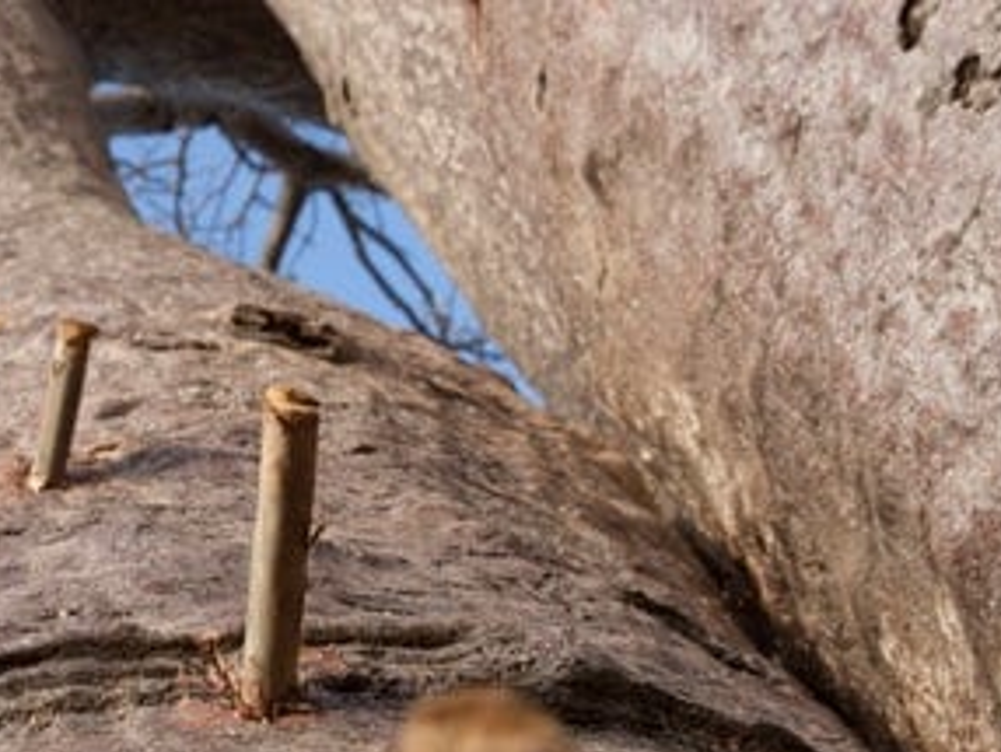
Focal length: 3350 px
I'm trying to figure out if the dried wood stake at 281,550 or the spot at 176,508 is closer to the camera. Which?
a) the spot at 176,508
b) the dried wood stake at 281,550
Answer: b
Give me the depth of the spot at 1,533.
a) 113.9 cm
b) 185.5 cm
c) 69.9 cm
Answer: b
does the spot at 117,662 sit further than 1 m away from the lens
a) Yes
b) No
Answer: a
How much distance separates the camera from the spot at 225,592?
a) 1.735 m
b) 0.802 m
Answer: a
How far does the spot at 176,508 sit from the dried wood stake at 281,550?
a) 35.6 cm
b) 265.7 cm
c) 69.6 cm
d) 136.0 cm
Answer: a
